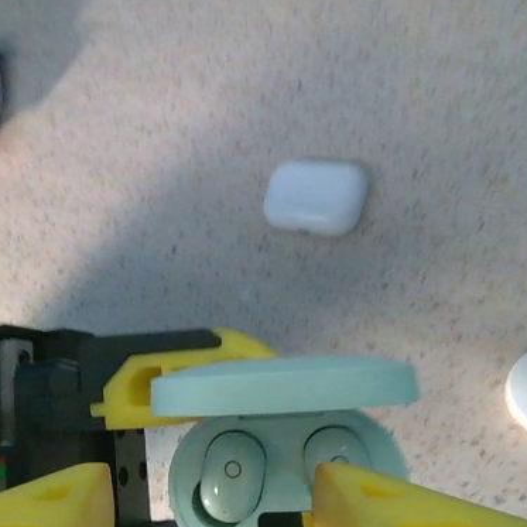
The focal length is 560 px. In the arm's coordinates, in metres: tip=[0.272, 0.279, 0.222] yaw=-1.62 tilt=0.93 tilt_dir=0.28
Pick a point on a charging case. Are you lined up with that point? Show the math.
Charging case: at (280, 503)
Spot straight below the gripper: (290, 501)
Error right in the image ≈ -0.003 m
Error up in the image ≈ 0.000 m
Image right, in the arm's axes = (cos(yaw), sin(yaw)) = (cos(-1.62), sin(-1.62)) = (-0.049, -0.999)
Image up, in the arm's axes = (-sin(yaw), cos(yaw)) = (0.999, -0.049)
Move = error right * image right + error up * image up = -0.003 * (-0.049, -0.999) + 0.000 * (0.999, -0.049) = (0.000, 0.003) m
Goal = tip + move = (0.272, 0.279) + (0.000, 0.003) = (0.272, 0.282) m
Distance to move = sqrt(0.000^2 + 0.003^2) = 0.003 m
Lined up (within 0.02 m)? 0.003 < 0.02, so yes
